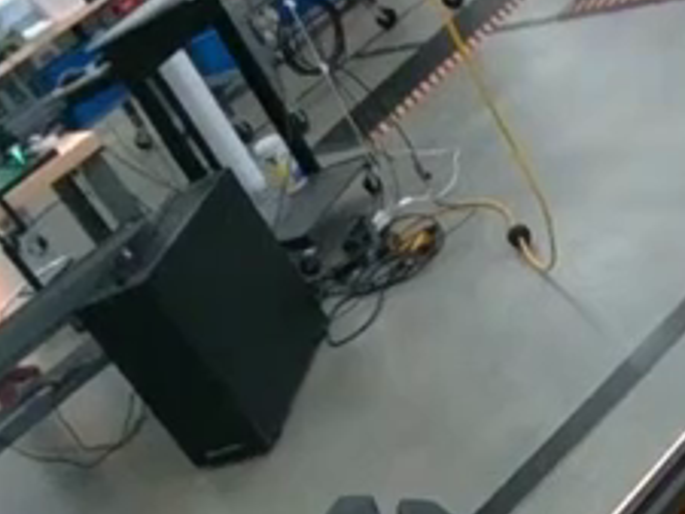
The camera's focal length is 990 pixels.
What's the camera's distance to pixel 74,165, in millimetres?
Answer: approximately 2687 mm
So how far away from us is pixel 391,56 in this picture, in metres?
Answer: approximately 4.94 m
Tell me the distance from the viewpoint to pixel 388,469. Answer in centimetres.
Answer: approximately 224 cm
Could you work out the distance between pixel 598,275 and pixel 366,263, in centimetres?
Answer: approximately 89 cm
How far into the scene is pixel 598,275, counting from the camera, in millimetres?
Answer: approximately 2468 mm
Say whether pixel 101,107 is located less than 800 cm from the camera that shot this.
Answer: yes
